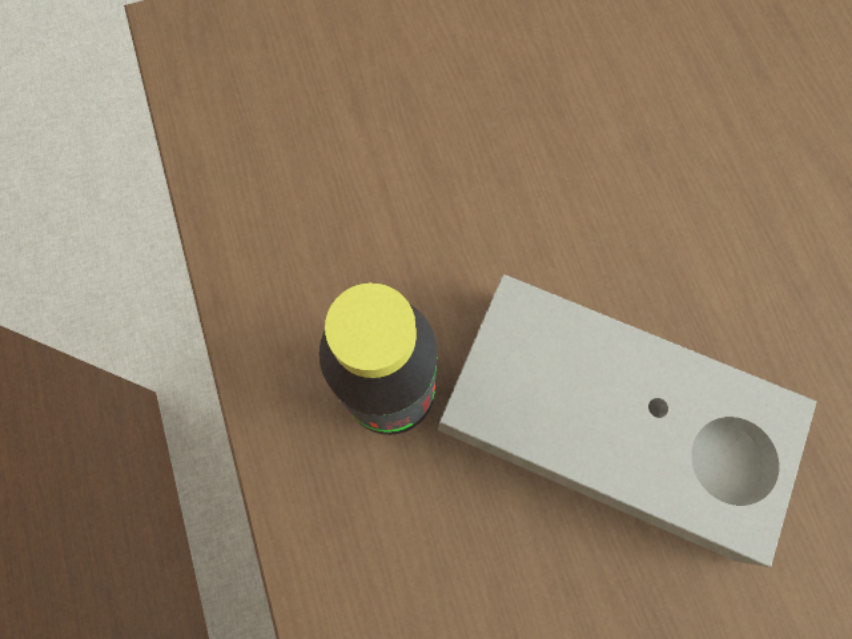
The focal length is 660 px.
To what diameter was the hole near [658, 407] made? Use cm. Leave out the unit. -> 0.9
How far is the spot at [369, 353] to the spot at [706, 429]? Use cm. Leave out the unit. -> 18.5
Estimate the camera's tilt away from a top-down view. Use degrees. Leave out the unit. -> 16
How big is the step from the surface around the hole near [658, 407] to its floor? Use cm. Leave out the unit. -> 1.2
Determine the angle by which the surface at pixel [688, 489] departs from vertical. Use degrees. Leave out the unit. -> 90
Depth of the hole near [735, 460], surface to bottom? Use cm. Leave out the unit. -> 1.5
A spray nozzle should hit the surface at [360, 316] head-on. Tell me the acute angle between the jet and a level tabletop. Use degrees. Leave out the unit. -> 90
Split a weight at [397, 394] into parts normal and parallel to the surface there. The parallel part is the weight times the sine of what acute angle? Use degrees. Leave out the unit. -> 68
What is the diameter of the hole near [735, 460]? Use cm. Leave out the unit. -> 3.9
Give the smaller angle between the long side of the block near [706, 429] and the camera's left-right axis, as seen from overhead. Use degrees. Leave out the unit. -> 24
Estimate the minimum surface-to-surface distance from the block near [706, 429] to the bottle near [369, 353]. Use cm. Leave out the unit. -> 0.8
